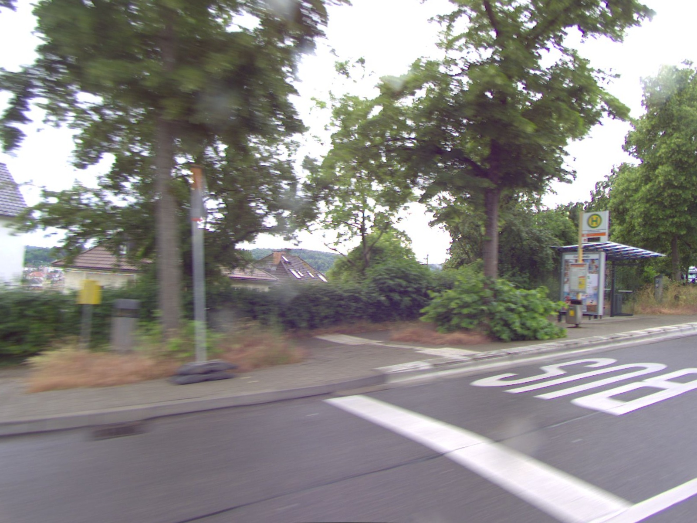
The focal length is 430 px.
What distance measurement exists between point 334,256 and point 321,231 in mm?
1280

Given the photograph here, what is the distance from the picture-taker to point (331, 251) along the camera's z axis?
67.0 ft

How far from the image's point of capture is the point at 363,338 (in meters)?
9.95

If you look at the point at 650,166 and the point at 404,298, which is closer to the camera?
the point at 404,298

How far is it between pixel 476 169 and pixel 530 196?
11383 millimetres

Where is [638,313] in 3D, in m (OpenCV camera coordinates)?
(10.81, 1.85, 15.96)

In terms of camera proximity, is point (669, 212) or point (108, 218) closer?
point (108, 218)

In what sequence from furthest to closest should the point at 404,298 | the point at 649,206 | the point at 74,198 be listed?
the point at 649,206 > the point at 404,298 > the point at 74,198

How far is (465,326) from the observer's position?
10259mm

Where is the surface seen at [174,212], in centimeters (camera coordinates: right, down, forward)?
(-281, -76, 692)

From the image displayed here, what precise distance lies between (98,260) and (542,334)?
27256 millimetres

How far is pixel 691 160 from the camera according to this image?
20.7 metres

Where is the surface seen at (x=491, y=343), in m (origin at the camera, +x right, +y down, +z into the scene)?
(2.93, 1.61, 8.76)

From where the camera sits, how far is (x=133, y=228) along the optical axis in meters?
12.7

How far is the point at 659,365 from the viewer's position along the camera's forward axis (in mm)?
7182

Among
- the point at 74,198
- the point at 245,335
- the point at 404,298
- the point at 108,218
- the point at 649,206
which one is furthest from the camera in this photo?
the point at 649,206

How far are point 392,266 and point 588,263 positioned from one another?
661cm

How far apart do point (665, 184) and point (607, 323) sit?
986 cm

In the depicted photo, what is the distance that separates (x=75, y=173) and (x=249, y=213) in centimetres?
598

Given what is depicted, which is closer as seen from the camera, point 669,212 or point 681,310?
point 681,310

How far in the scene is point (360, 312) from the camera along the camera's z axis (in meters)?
13.7

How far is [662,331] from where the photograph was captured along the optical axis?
11.9 m

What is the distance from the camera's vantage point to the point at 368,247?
1854 centimetres
